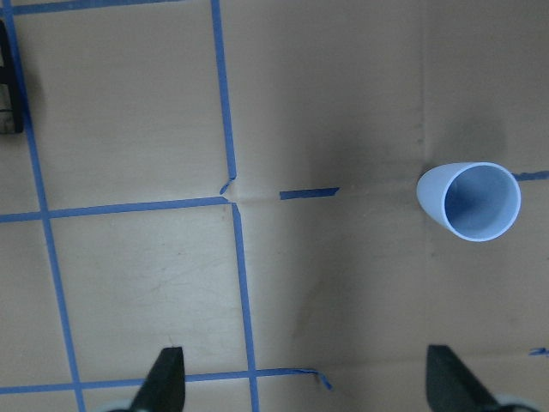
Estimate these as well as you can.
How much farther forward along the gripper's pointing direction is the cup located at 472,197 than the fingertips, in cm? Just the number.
30.9
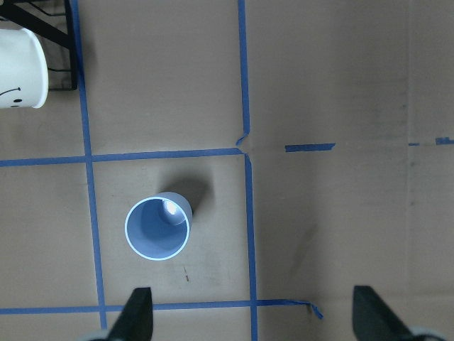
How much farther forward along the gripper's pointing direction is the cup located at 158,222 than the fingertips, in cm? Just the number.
33.0
